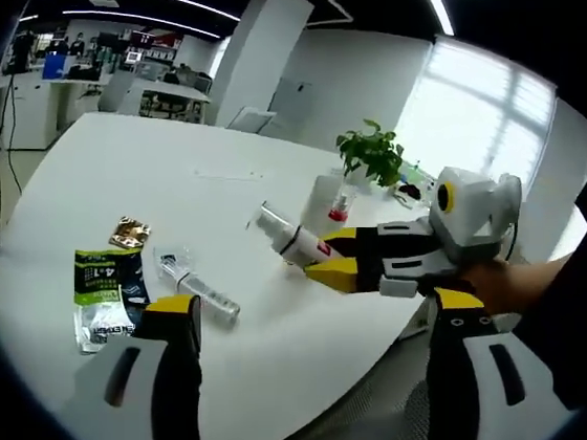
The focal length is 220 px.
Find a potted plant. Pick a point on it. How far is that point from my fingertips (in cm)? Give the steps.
Where the fingertips would meet: at (308, 278), depth ~ 12.4 cm
Potted plant: at (374, 151), depth ~ 104.2 cm
Forward = object depth - fingertip depth = 104.2 - 12.4 = 91.8 cm
Right of the fingertips ~ 30.3 cm
Down from the fingertips ~ -25.5 cm
Total distance = sqrt(forward**2 + right**2 + down**2) = sqrt(91.8**2 + 30.3**2 + (-25.5)**2) = 100.0 cm
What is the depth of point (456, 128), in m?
2.084
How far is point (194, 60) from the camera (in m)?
4.571
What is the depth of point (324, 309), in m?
0.329
